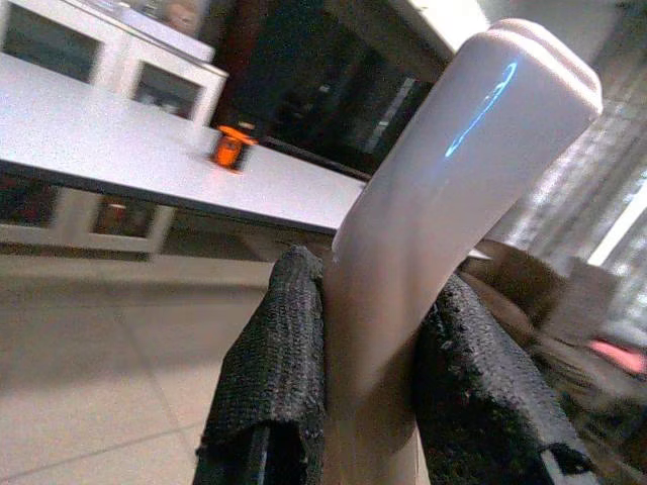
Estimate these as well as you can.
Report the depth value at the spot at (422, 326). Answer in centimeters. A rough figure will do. 7 cm from the camera.
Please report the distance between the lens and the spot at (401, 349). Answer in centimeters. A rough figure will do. 7 cm.
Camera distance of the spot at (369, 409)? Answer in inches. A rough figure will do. It's about 3 in away.
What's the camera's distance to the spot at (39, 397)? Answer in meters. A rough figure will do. I'd estimate 0.91 m.
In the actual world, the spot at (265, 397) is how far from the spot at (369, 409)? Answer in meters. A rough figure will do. The distance is about 0.03 m.
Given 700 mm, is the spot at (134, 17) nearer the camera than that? no
